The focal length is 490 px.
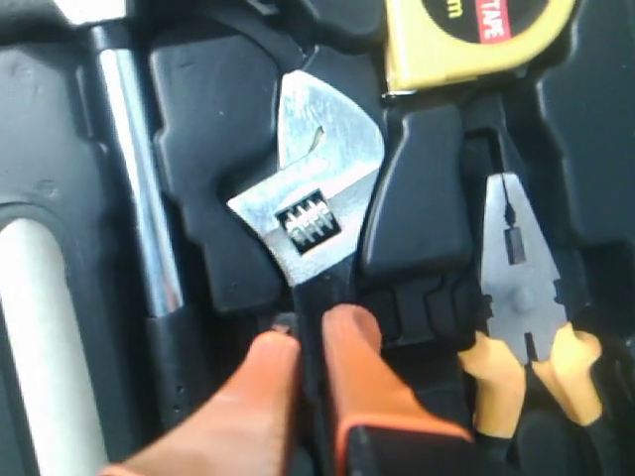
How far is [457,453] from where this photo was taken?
6.4 cm

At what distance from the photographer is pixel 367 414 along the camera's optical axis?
74 mm

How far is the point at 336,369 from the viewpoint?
0.290 feet

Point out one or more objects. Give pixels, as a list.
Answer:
- yellow tape measure (466, 40)
- hammer (140, 198)
- adjustable wrench (317, 188)

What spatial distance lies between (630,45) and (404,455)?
0.139 meters

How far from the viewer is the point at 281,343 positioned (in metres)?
0.097

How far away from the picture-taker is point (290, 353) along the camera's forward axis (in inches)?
3.71

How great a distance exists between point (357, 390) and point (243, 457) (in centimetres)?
2.5

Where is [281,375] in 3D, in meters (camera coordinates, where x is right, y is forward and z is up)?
(-0.006, 0.086, -0.027)

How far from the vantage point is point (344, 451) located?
64 millimetres

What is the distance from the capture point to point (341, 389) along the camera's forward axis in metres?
0.082

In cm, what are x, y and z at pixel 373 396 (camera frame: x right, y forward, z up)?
(0.9, 7.9, -2.8)

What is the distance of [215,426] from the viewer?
0.228 ft
